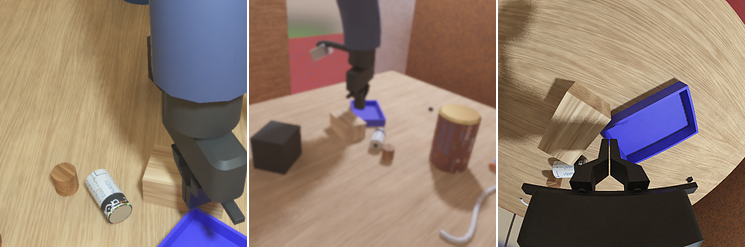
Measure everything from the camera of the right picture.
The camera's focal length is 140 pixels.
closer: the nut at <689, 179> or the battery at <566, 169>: The battery
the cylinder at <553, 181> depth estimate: 7.1 inches
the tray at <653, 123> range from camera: 6.6 inches
